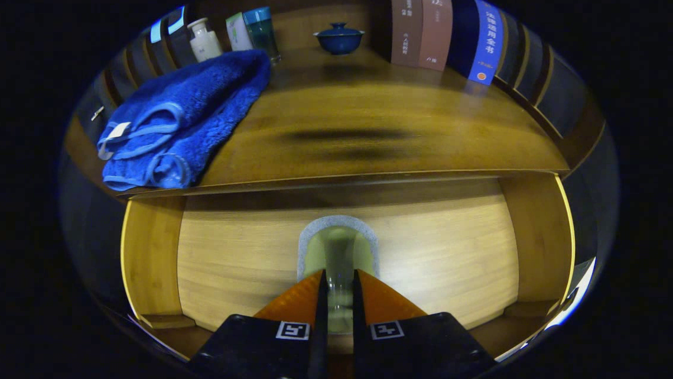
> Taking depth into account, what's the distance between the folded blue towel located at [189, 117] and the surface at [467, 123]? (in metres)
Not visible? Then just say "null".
Just about 0.202 m.
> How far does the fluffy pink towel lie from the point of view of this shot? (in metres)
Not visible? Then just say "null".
null
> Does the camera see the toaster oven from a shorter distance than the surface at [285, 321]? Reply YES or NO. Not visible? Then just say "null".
null
